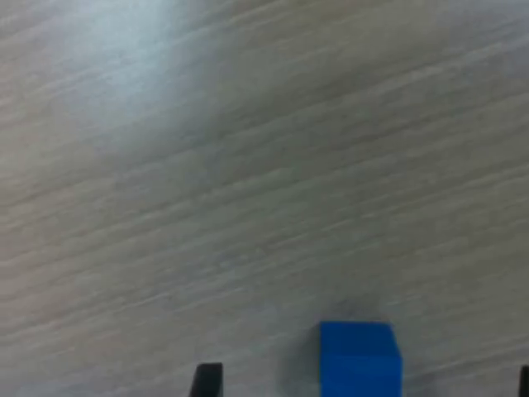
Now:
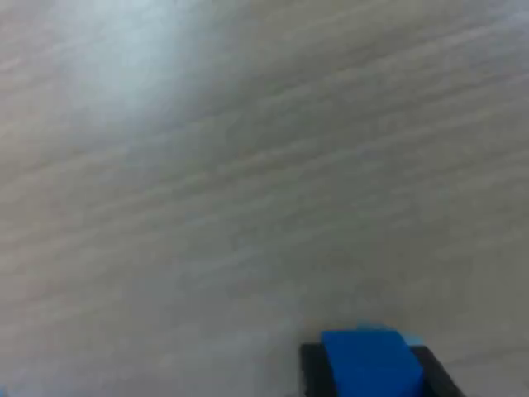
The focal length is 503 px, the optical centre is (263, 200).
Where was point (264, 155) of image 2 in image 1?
[253, 182]
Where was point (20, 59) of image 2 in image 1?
[17, 96]
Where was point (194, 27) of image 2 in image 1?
[183, 63]
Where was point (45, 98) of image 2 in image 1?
[42, 133]
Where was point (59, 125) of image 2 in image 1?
[57, 158]
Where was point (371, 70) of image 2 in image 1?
[353, 100]
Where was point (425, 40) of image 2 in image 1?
[403, 69]
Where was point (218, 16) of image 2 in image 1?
[205, 52]
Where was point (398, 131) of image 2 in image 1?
[381, 156]
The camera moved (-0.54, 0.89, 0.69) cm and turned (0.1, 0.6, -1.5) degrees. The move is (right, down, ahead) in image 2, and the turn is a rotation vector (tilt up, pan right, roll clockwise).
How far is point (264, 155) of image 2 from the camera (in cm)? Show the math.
Same point in image 1: (253, 182)
Lens distortion: small
Without the rotation = (253, 182) rotated by (-0.1, -0.6, 1.5) degrees = (248, 183)
Shift in y = 183 - 155 = 28 px
Pixels from centre = 183 - 200 = -17 px
Depth = (focal length * move down - pixels from centre * move ahead) / shift = (503 * 0.89 - (-17) * 0.69) / 28 = (447.67 - (-11.73)) / 28 = 459.4 / 28 = 16.4 cm
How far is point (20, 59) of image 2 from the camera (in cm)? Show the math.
Same point in image 1: (17, 96)
Lens distortion: small
Without the rotation = (17, 96) rotated by (-0.1, -0.6, 1.5) degrees = (13, 90)
Shift in y = 90 - 59 = 31 px
Pixels from centre = 90 - 200 = -110 px
Depth = (focal length * move down - pixels from centre * move ahead) / shift = (503 * 0.89 - (-110) * 0.69) / 31 = (447.67 - (-75.9)) / 31 = 523.57 / 31 = 16.9 cm
